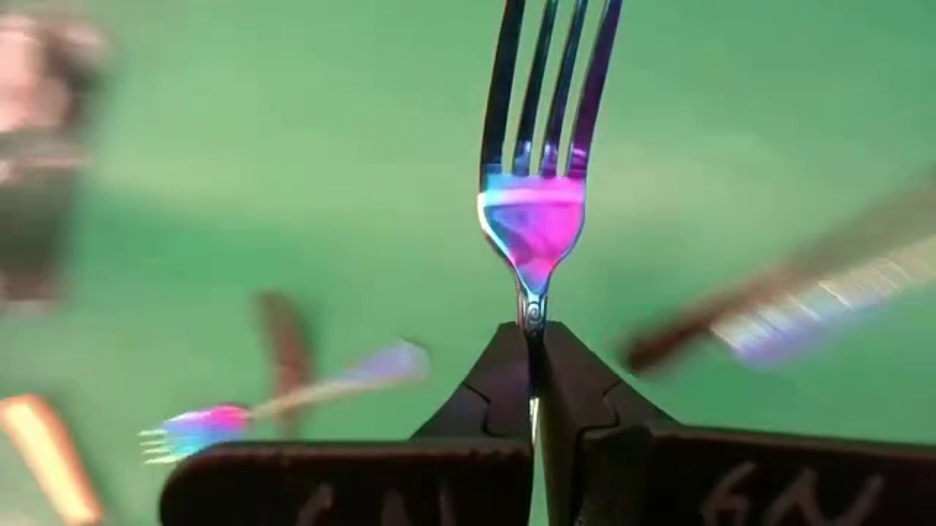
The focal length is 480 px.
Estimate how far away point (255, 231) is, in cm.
29.4
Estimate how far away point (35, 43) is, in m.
0.397
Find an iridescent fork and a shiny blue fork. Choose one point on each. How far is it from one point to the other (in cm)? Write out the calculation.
Iridescent fork: at (202, 428), depth: about 30.0 cm
Shiny blue fork: at (531, 203), depth: about 10.9 cm
Gap across the image: about 22.1 cm
Depth gap = 30.0 - 10.9 = 19.1 cm
Straight-line distance = sqrt(gap across the image^2 + depth gap^2) = sqrt(22.1^2 + 19.1^2) = 29.2 cm
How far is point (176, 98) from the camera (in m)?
0.332
